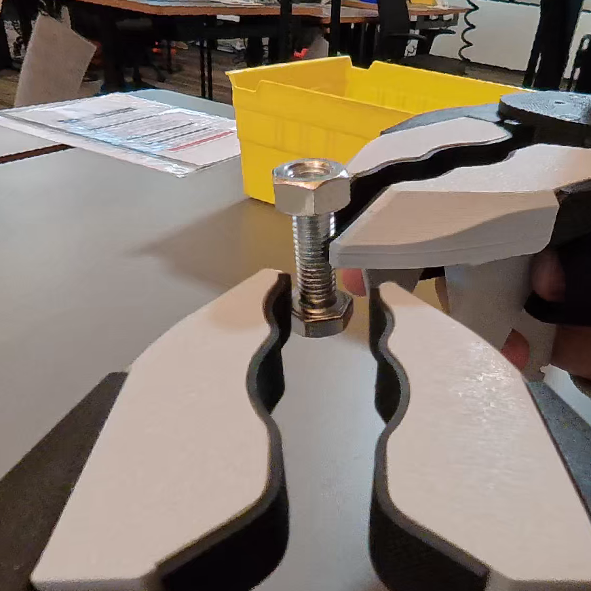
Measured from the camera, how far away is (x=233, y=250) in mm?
413

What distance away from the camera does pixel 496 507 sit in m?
0.068

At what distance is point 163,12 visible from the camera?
7.133 feet

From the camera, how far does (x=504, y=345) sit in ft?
0.563

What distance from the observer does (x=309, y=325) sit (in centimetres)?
13.4

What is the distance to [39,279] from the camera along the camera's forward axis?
0.362 metres

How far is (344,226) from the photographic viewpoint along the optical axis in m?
0.131

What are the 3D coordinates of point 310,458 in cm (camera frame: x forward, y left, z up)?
(23.9, -0.8, -7.3)

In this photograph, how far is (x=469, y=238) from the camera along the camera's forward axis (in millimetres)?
127

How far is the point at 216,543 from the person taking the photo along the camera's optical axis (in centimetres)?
6.7

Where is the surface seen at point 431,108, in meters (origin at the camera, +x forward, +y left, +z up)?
(0.559, -0.143, 0.190)

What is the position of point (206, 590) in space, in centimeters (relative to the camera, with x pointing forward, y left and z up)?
(6.7, 1.1, -3.7)
